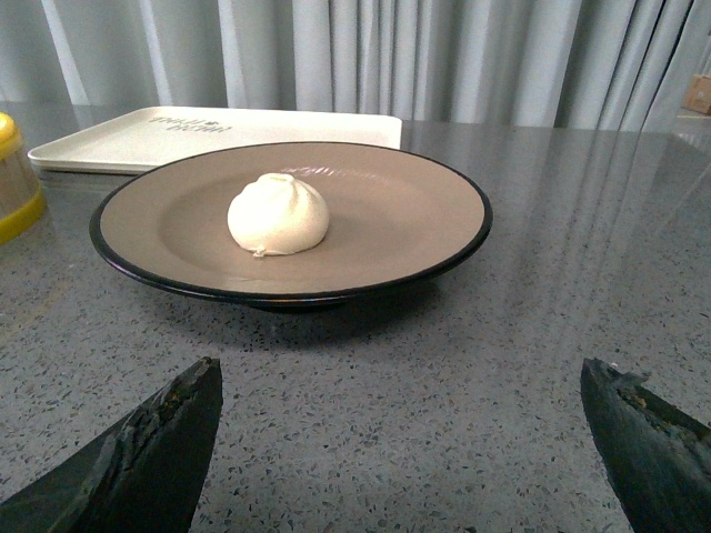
Q1. How far must the end effector move forward until its tips are level with the plate at (411, 217)? Answer in cm. Roughly is fine.
A1. around 18 cm

Q2. left/right distance from the fingertips to the plate at (411, 217)
Answer in cm. Roughly is fine.
A2. 3 cm right

